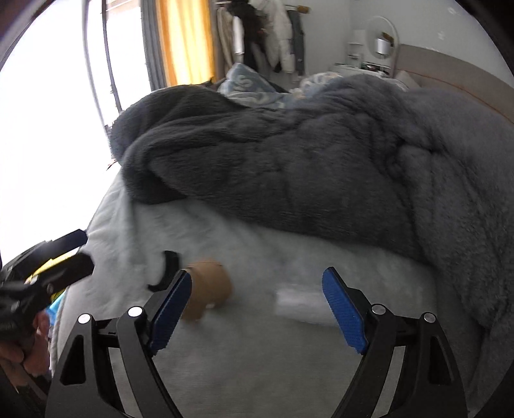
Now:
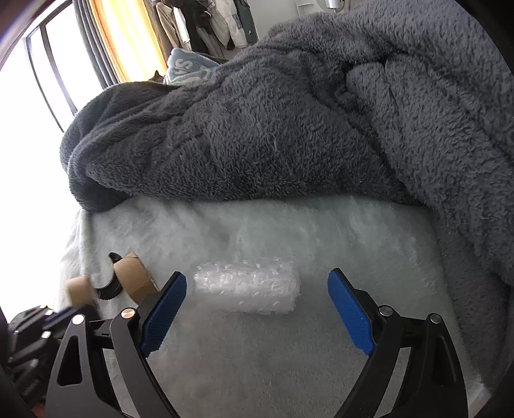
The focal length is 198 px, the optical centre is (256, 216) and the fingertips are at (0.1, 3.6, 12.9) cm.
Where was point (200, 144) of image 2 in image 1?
[280, 180]
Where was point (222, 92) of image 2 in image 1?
[299, 135]
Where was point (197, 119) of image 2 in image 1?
[275, 153]
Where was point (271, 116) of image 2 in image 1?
[346, 176]
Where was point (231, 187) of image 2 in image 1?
[298, 222]
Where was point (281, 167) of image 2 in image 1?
[343, 218]
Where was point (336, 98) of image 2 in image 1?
[387, 167]
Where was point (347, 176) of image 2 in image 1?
[386, 235]
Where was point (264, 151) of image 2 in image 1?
[335, 203]
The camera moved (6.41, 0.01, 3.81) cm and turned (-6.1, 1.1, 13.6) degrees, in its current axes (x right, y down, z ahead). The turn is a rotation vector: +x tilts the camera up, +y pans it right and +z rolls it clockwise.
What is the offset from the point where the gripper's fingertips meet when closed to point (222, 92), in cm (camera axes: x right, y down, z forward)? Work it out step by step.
In image 1: (299, 135)
Lens distortion: too large to triangulate
Estimated depth ≈ 20.0 cm
Right of the camera ≈ -4.1 cm
Down from the camera ≈ -14.8 cm
Offset = (right, down, depth) - fingertips = (-4.1, -14.8, 20.0) - (0.1, 3.6, 12.9) = (-4.2, -18.4, 7.1) cm
If I closed now, would that point be between the fingertips? no
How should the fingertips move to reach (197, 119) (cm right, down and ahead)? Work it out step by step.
In image 1: (275, 153)
Lens distortion: too large to triangulate
Estimated depth ≈ 19.4 cm
Right of the camera ≈ -6.6 cm
Down from the camera ≈ -10.8 cm
Offset = (right, down, depth) - fingertips = (-6.6, -10.8, 19.4) - (0.1, 3.6, 12.9) = (-6.7, -14.4, 6.5) cm
If I closed now, would that point be between the fingertips? no
